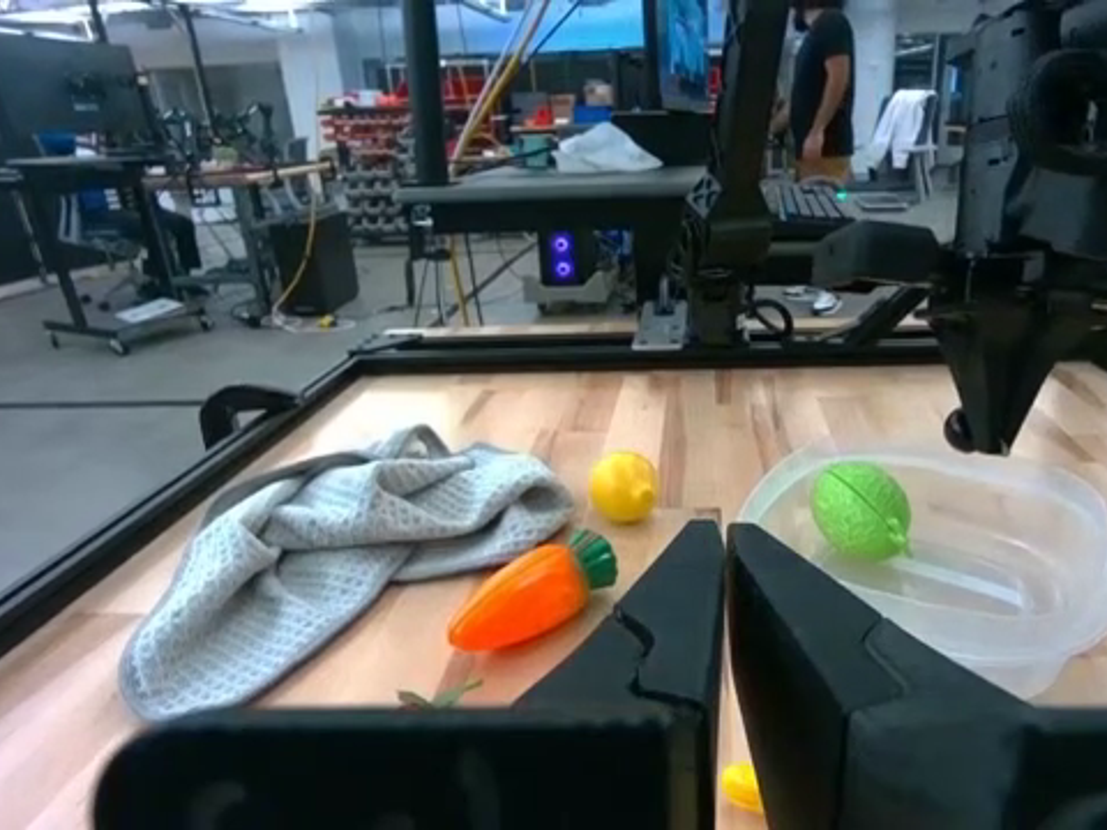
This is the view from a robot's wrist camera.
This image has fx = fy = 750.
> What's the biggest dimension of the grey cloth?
About 22.7 cm.
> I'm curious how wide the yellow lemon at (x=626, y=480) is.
About 4.1 cm.
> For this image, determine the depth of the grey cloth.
About 42.5 cm.
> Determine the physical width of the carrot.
About 3.6 cm.
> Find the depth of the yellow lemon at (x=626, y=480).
About 45.6 cm.
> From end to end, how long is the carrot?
About 9.0 cm.
